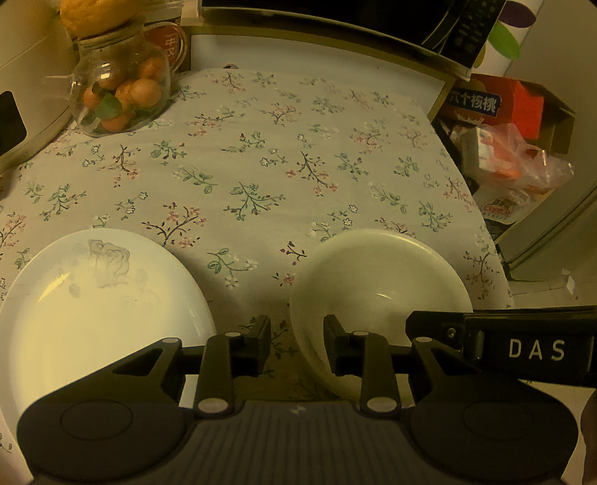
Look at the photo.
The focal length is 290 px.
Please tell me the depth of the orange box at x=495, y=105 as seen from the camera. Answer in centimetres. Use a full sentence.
The camera's distance to the orange box at x=495, y=105 comes out to 47.8 centimetres.
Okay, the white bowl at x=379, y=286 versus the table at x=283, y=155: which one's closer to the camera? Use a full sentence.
In the comparison between the white bowl at x=379, y=286 and the table at x=283, y=155, the closer to the camera is the white bowl.
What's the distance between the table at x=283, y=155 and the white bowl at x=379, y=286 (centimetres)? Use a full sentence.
The table at x=283, y=155 and the white bowl at x=379, y=286 are 18.1 centimetres apart.
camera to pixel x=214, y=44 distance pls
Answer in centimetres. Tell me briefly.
The camera is separated from pixel x=214, y=44 by 37.0 centimetres.
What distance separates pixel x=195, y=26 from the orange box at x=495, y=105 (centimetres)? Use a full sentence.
The segment joining pixel x=195, y=26 and the orange box at x=495, y=105 has a length of 62.3 centimetres.
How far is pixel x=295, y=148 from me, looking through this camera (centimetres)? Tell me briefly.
The image puts pixel x=295, y=148 at a depth of 31.4 centimetres.
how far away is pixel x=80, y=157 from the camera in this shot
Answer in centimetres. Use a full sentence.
Relative to the camera, pixel x=80, y=157 sits at a depth of 24.5 centimetres.
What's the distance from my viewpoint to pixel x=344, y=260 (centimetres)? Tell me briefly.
From the lens, pixel x=344, y=260 is about 18.4 centimetres away.
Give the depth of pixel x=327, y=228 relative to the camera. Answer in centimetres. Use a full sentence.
From where the picture was taken, pixel x=327, y=228 is about 26.0 centimetres away.
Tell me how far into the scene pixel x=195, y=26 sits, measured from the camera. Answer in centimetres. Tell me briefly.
Pixel x=195, y=26 lies at roughly 33.6 centimetres from the camera.
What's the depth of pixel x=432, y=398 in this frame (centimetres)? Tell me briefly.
Looking through the camera, pixel x=432, y=398 is about 5.7 centimetres away.
